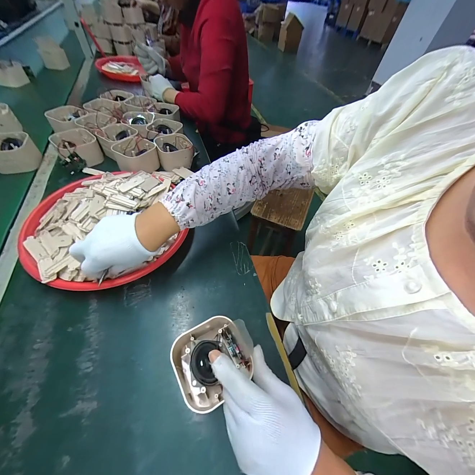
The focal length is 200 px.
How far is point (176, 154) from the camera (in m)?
0.54
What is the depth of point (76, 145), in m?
0.50
